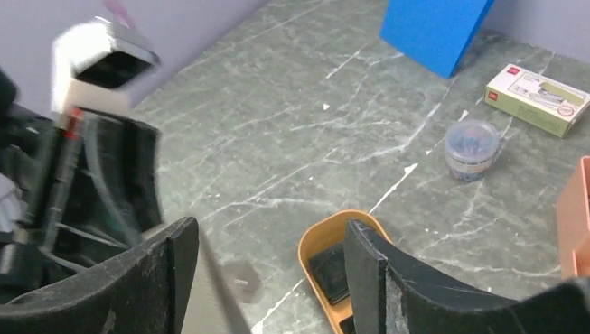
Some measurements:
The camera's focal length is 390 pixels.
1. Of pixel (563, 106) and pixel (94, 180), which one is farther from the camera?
Pixel (563, 106)
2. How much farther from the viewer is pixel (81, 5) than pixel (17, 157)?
362 millimeters
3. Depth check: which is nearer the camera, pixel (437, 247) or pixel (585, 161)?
Pixel (585, 161)
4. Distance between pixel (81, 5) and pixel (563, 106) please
720 millimeters
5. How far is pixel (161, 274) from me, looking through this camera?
108 millimeters
